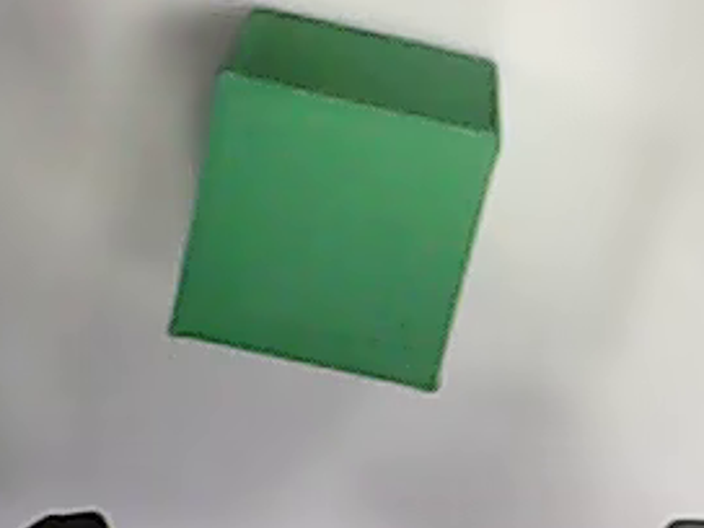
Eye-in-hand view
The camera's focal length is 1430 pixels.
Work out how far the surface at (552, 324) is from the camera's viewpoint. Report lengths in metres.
I'd estimate 0.123 metres.
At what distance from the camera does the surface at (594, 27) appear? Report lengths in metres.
0.113 metres.
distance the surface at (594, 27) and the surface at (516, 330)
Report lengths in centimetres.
Best guess: 2.7 centimetres.
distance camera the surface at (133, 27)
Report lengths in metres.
The depth is 0.114 metres.
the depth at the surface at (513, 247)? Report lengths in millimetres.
I'd estimate 121 millimetres.
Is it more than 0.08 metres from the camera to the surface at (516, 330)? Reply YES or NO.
YES
